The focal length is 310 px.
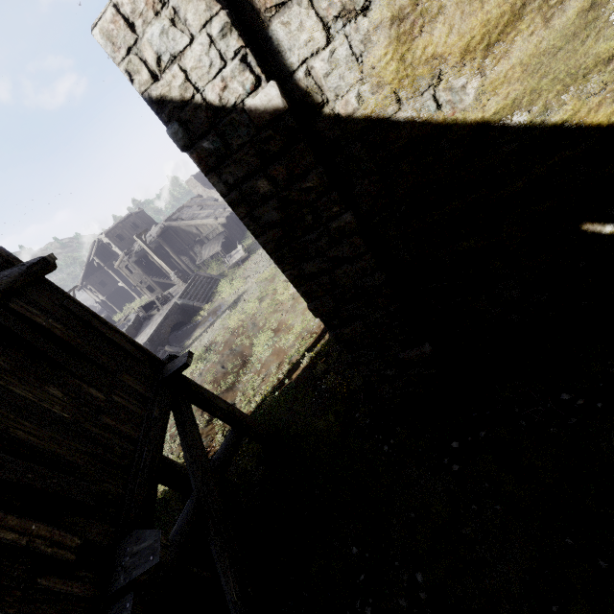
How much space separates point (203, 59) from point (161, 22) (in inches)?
18.5

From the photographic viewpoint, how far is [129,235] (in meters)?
39.4

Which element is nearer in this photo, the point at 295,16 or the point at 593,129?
the point at 295,16

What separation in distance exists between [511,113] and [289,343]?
33.6 ft

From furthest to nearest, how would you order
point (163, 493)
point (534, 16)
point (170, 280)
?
point (170, 280), point (163, 493), point (534, 16)

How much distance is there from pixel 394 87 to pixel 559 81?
1.64m

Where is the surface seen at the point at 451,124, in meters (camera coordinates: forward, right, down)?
(3.46, 1.63, -2.06)

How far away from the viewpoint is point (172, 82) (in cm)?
332

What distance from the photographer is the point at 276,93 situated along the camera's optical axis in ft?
10.7

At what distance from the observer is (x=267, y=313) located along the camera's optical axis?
15750 mm

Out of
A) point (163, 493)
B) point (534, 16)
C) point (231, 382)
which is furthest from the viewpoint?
point (231, 382)

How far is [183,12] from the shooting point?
296 centimetres

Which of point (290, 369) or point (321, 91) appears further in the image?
point (290, 369)

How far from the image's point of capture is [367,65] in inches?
127

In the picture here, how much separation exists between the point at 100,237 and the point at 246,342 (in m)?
34.6

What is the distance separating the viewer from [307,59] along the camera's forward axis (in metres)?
3.29

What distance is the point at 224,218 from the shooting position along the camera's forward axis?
2977cm

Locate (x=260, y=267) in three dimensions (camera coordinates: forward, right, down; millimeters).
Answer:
(21172, -3209, -2746)

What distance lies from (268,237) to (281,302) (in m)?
11.5

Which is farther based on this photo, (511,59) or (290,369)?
(290,369)

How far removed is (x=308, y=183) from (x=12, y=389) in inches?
163

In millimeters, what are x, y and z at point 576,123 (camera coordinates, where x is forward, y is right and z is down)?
(3330, 2919, -1993)

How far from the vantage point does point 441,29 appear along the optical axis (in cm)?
300
